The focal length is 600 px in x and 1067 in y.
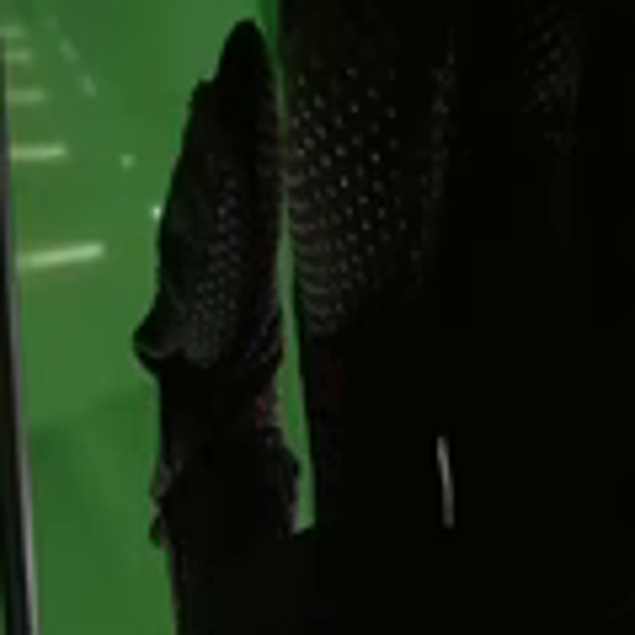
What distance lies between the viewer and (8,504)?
0.421m

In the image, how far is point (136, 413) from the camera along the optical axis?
4.506 feet

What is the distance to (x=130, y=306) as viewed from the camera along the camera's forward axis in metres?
1.324

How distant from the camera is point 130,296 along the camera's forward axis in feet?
4.327

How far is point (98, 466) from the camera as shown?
1356 millimetres

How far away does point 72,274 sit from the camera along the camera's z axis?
1260mm

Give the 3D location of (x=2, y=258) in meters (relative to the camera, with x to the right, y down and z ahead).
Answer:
(-0.179, -0.021, 0.390)

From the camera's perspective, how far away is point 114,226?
4.196 ft

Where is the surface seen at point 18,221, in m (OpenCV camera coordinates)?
(-0.528, -0.103, 1.203)

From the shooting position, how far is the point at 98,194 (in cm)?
125.3

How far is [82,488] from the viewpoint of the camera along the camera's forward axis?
1348 mm

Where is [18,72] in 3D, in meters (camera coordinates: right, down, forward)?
(-0.514, -0.247, 1.156)
